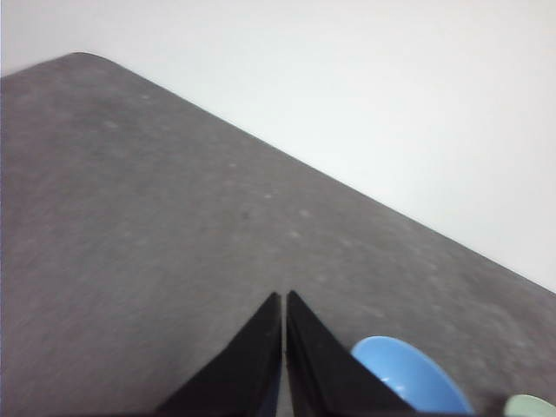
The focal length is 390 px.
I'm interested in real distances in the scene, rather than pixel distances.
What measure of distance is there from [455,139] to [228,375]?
76.3cm

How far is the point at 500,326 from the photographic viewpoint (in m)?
0.65

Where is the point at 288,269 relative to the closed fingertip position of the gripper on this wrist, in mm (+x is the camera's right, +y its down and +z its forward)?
(4, 43, 350)

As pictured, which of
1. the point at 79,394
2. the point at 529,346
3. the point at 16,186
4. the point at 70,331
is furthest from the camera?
the point at 529,346

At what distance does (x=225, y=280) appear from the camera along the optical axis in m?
0.40

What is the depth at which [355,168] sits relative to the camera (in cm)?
77.7

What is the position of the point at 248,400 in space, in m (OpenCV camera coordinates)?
(-0.006, 0.035, 0.072)

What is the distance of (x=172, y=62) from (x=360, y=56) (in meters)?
0.32

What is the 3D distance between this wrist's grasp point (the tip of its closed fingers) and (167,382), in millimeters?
211

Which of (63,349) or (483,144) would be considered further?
(483,144)

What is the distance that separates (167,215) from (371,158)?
1.493 ft

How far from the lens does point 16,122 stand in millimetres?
433

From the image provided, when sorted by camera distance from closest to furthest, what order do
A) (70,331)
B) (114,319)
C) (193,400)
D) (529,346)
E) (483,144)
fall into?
(193,400)
(70,331)
(114,319)
(529,346)
(483,144)

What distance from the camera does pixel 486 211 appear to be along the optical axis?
82.5 centimetres

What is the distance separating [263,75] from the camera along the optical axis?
2.261 ft

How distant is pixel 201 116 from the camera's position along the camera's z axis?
70.6 cm

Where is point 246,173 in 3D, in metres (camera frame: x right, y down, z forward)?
(-0.060, -0.056, 0.620)

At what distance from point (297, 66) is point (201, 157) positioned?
0.24m

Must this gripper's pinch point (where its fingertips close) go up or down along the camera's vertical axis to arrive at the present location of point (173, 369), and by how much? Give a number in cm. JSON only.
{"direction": "down", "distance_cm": 9.2}

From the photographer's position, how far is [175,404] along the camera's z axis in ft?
0.23

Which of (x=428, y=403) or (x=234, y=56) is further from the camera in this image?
(x=234, y=56)

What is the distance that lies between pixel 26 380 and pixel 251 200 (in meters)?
0.36

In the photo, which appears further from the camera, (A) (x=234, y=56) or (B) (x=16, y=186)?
(A) (x=234, y=56)

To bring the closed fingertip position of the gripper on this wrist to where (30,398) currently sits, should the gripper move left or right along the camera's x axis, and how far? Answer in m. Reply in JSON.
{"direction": "left", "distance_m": 0.154}

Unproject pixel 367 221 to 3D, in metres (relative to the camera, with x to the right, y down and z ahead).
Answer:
(0.149, 0.022, 0.713)

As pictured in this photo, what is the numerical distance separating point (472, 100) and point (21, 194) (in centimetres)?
69.4

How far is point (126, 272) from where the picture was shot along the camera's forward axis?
1.145ft
